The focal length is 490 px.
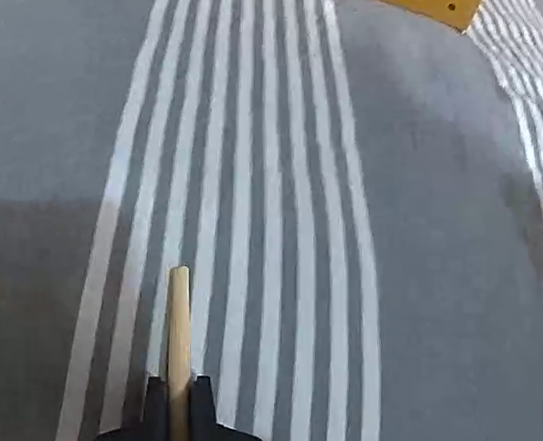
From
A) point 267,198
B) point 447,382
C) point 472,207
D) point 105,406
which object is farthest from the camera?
point 472,207

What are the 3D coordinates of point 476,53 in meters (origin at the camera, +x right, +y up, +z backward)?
(0.116, 0.093, -0.247)

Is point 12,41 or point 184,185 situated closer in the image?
point 184,185

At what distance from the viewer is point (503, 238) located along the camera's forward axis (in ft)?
0.57

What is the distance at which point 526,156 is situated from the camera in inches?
8.14

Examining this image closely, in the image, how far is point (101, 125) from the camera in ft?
0.53

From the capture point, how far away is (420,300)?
0.15 metres

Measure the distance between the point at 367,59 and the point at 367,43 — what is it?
0.045ft

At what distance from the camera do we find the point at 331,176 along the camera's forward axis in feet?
0.55

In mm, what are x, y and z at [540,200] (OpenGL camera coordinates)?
(118, 11, -193)

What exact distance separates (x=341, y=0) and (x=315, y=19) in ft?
0.11

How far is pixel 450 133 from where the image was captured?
7.82 inches

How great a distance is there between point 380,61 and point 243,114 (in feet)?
0.27

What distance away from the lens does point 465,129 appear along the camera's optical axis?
0.20m

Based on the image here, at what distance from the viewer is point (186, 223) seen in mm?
146

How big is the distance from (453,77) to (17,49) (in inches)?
7.78

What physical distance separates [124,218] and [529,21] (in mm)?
316

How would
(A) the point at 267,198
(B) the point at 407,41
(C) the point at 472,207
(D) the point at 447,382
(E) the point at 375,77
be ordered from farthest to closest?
(B) the point at 407,41, (E) the point at 375,77, (C) the point at 472,207, (A) the point at 267,198, (D) the point at 447,382

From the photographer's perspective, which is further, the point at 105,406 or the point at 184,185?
the point at 184,185

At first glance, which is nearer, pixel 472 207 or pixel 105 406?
pixel 105 406

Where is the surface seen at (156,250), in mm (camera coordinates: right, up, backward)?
(-33, -8, -139)

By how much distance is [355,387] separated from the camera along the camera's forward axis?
0.13 meters

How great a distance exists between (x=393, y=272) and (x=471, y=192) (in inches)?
2.24
